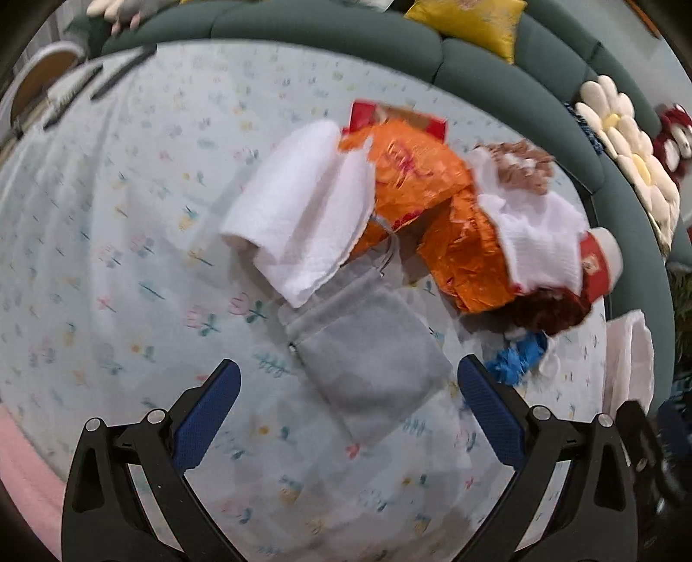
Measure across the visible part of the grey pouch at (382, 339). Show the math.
Physical size ≈ 7.8 cm
Edges: (314, 385), (421, 314)
Size in the image = √((421 − 314)² + (385 − 314)²) = 128 px
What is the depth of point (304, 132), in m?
0.140
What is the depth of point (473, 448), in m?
0.149
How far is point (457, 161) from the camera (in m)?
0.168
